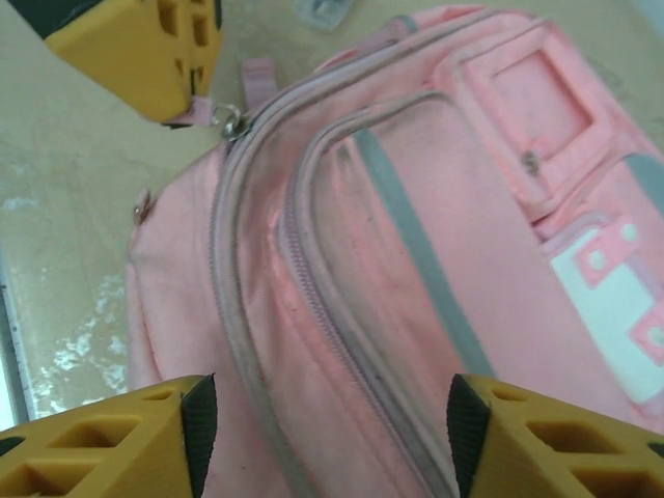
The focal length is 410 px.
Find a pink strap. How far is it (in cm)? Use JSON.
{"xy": [259, 80], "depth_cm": 32.8}
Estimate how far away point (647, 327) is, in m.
0.245
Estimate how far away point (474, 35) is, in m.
0.298
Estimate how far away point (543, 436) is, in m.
0.071
